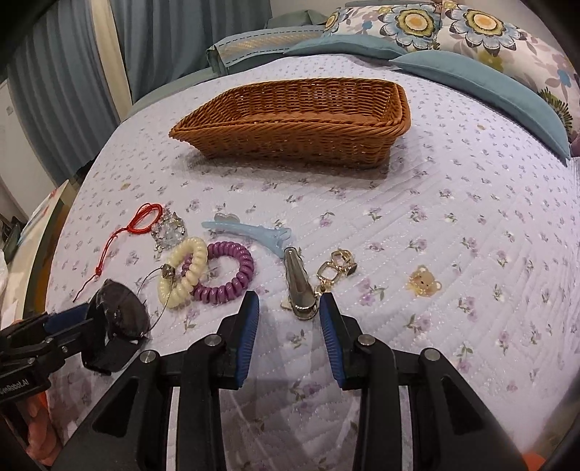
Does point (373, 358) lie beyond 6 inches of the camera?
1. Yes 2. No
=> 2. No
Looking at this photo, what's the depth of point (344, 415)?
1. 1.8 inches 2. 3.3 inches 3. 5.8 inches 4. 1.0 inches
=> 2. 3.3 inches
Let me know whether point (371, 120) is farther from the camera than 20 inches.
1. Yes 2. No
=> 2. No
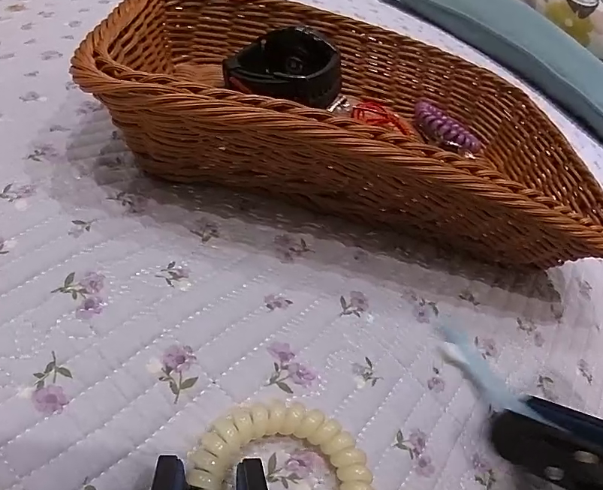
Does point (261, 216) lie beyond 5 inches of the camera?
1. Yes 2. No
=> 1. Yes
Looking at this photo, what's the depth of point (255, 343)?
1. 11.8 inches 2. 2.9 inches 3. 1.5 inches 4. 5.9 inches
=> 4. 5.9 inches
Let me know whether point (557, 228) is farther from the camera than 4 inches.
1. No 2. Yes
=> 2. Yes
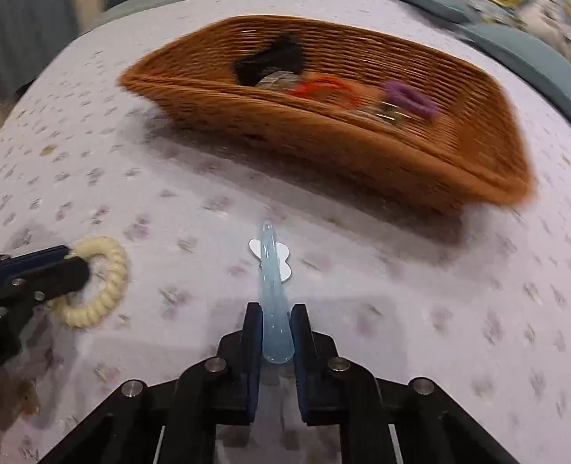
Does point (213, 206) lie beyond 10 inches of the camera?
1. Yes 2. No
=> 2. No
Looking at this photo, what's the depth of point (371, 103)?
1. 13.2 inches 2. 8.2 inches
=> 2. 8.2 inches
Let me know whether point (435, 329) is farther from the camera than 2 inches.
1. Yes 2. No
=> 1. Yes
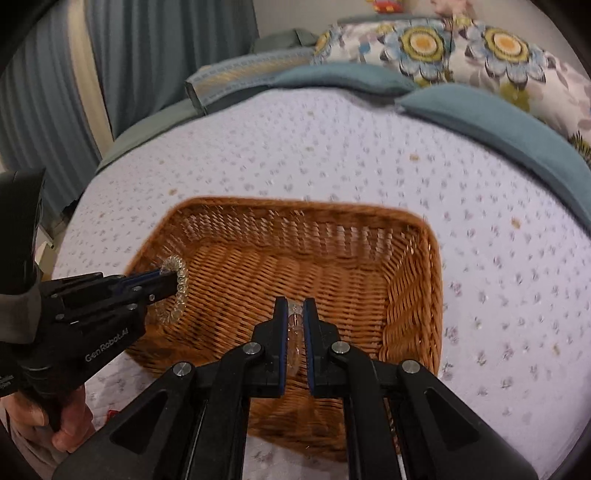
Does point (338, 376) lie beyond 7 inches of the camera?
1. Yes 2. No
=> 2. No
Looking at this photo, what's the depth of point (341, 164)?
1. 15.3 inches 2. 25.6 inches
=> 1. 15.3 inches
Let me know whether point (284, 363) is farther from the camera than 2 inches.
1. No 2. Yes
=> 2. Yes
